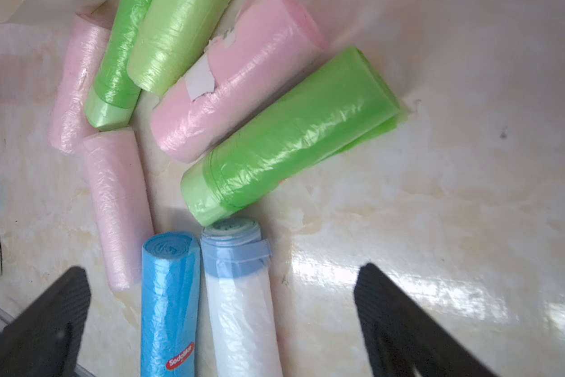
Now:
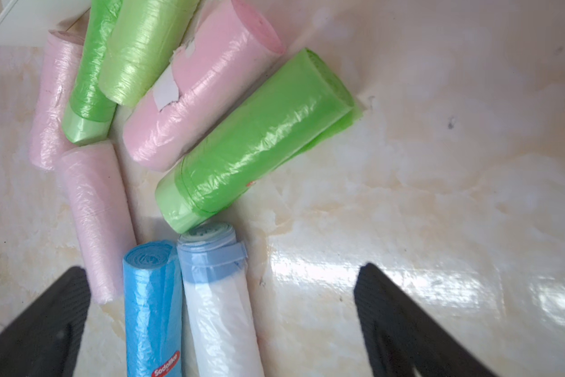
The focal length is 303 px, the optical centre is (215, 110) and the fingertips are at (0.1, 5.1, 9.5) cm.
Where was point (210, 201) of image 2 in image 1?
[239, 196]
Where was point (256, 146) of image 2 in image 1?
[295, 143]
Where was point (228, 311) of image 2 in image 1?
[250, 308]
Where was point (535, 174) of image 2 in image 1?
out of view
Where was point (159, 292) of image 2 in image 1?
[178, 283]
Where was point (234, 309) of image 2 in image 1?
[256, 307]
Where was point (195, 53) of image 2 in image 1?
[234, 44]
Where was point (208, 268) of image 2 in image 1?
[233, 263]
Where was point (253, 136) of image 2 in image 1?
[292, 133]
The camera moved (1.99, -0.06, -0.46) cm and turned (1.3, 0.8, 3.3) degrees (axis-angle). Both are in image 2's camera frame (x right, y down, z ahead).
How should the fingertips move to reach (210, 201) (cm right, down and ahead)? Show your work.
Match in image 1: (239, 196)
Lens distortion: small
Without the rotation = (239, 196) rotated by (-1.3, -0.8, -3.3) degrees = (240, 202)
Disparity in x = 240 - 210 = 30 px
Pixels from centre = 240 - 215 = 25 px
Depth = (focal length * move right - pixels from centre * move ahead) / disparity = (303 * 1.99 - 25 * (-0.46)) / 30 = (602.97 - (-11.5)) / 30 = 614.47 / 30 = 20.5 cm
Right of the camera ~ -0.4 cm
Down from the camera ~ 5.8 cm
From the fingertips = (right, down, depth) - fingertips = (-0.4, 5.8, 20.5) - (0.1, 5.1, 9.5) = (-0.5, 0.7, 11.0) cm
Between the fingers? no
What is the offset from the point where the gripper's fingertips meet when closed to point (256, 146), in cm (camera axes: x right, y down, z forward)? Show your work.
Match in image 1: (295, 143)
Lens distortion: small
Without the rotation = (295, 143) rotated by (-1.3, -0.8, -3.3) degrees = (293, 145)
Disparity in x = 293 - 256 = 37 px
Pixels from centre = 293 - 215 = 78 px
Depth = (focal length * move right - pixels from centre * move ahead) / disparity = (303 * 1.99 - 78 * (-0.46)) / 37 = (602.97 - (-35.88)) / 37 = 638.85 / 37 = 17.3 cm
Right of the camera ~ 2.4 cm
Down from the camera ~ 1.9 cm
From the fingertips = (right, down, depth) - fingertips = (2.4, 1.9, 17.3) - (0.1, 5.1, 9.5) = (2.3, -3.2, 7.8) cm
Between the fingers? no
